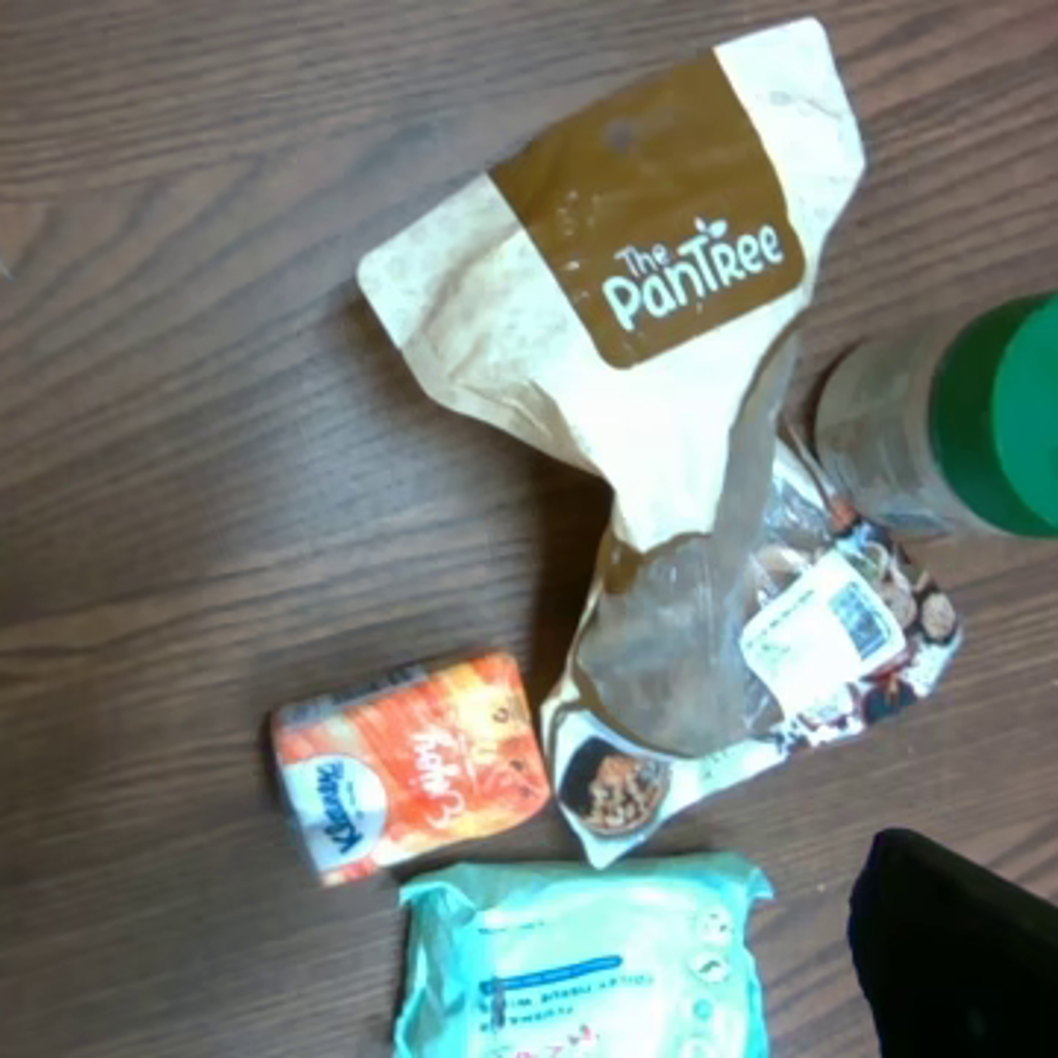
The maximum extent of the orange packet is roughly 0.08 m.
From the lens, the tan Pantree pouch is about 0.24 m away.
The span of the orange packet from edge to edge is 0.05 m.
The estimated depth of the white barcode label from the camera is 0.30 m.
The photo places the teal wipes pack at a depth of 0.29 m.
